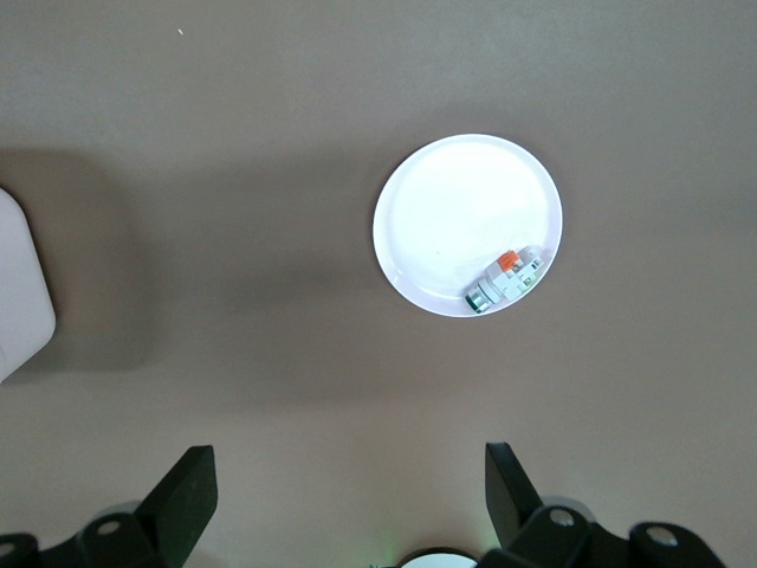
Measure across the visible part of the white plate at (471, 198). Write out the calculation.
Real size ≈ 18.3 cm
Edges: (381, 266), (552, 179)
Apparent size = √((552 - 381)² + (266 - 179)²) = 192 px
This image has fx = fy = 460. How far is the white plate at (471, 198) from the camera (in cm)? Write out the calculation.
Depth = focal length · real size / apparent size = 460 · 18.3 / 192 = 43.8 cm
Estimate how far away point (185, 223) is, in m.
0.47
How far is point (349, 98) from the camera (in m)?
0.42
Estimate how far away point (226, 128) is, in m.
0.43
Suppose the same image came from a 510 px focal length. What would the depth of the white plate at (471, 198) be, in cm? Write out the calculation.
Depth = focal length · real size / apparent size = 510 · 18.3 / 192 = 48.6 cm
